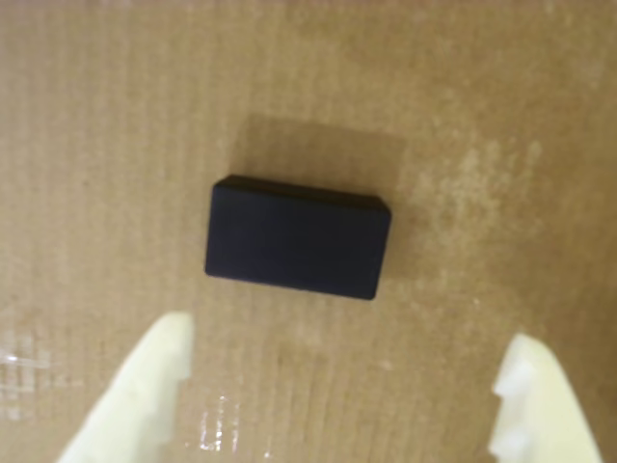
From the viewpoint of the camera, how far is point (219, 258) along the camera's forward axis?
0.168m

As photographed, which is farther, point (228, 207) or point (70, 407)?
point (70, 407)

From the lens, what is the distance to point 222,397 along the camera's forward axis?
0.196 meters

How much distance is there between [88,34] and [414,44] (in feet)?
0.223

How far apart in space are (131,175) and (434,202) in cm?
6.6

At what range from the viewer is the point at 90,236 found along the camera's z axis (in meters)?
0.183

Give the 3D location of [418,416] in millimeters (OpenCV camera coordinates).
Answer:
(27, 47, 199)

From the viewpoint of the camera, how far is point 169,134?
0.176 m

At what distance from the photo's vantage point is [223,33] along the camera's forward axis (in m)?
0.171

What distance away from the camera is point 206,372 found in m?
0.194

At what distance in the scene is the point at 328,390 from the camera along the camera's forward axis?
195 mm

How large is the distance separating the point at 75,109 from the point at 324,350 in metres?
0.078

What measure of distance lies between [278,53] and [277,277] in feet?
0.155

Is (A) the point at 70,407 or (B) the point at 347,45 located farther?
(A) the point at 70,407

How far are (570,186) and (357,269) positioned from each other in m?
0.051

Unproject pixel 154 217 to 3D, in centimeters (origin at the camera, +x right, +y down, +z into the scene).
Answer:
(-3.3, -0.1, 18.1)

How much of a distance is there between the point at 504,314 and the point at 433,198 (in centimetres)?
3.3

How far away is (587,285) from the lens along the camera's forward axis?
0.187m

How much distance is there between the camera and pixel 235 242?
0.547 ft

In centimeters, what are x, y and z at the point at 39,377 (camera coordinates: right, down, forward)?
(-6.3, 3.7, 19.5)
